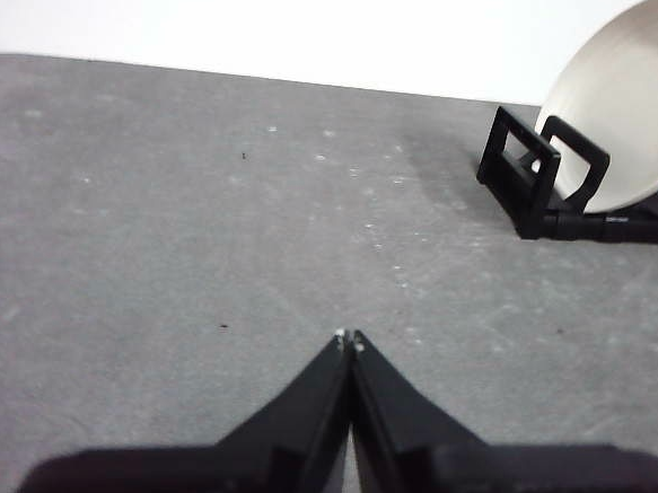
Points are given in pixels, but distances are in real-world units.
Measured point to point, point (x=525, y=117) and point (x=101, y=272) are 64.7cm apart.
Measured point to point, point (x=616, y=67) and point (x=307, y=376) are 52.4cm apart.
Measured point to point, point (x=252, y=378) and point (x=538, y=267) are 25.2cm apart.
